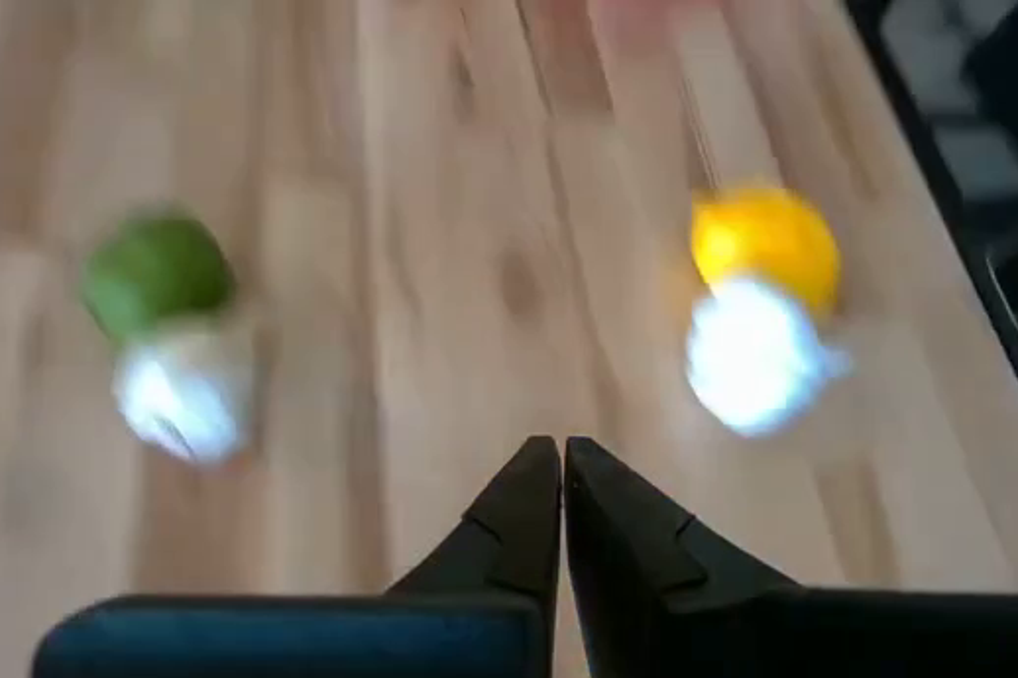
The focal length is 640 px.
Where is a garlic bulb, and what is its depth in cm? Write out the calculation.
Pixel: (763, 366)
Endpoints: (701, 303), (803, 409)
Apparent size = √((803 − 701)² + (409 − 303)²) = 147 px
Real size ≈ 6.0 cm
Distance = focal length × real size ÷ apparent size = 640 × 6.0 ÷ 147 = 26.1 cm
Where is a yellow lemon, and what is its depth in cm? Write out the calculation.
Pixel: (763, 236)
Endpoints: (691, 218), (841, 267)
Apparent size = √((841 − 691)² + (267 − 218)²) = 158 px
Real size ≈ 6.7 cm
Distance = focal length × real size ÷ apparent size = 640 × 6.7 ÷ 158 = 27.1 cm
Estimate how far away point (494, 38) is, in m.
0.348
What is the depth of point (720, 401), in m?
0.254
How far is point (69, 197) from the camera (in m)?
0.264
